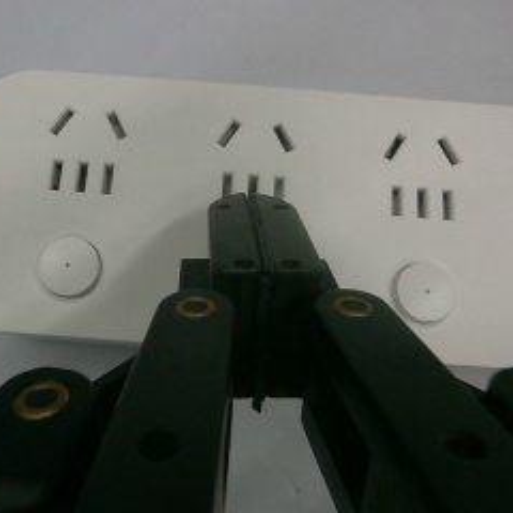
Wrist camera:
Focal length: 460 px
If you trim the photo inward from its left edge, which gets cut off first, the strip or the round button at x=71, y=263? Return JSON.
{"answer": "the round button"}
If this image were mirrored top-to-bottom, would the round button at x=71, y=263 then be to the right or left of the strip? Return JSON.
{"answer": "left"}
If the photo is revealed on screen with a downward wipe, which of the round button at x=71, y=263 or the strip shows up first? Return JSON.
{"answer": "the strip"}
